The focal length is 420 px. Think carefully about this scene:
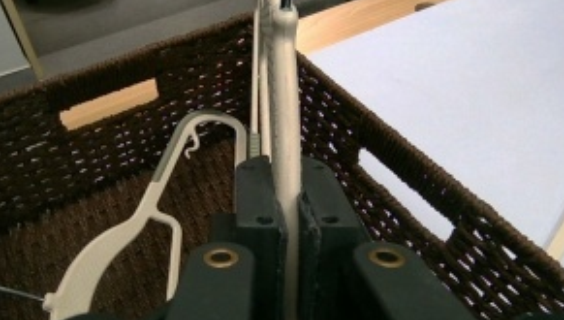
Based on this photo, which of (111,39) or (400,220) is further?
(111,39)

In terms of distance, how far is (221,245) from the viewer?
0.243ft

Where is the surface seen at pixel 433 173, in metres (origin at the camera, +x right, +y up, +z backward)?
(0.083, -0.008, -0.245)

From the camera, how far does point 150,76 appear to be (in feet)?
1.055

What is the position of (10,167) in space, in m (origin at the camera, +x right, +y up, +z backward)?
(-0.200, -0.006, -0.289)

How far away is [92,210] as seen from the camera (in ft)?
1.104

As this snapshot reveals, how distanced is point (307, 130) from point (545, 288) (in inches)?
7.26

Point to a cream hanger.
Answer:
[282,80]

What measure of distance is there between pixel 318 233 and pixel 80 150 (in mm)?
295

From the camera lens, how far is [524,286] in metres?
0.223

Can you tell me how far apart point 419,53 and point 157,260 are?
0.405m

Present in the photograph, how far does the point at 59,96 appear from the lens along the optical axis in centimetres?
28.0

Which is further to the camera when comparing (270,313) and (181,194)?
(181,194)

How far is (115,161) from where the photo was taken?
349 mm

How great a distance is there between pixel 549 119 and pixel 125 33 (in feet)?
4.809

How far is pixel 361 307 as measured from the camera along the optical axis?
7.0 centimetres

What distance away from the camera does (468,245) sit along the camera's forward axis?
24.3cm

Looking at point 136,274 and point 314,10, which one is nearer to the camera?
point 136,274
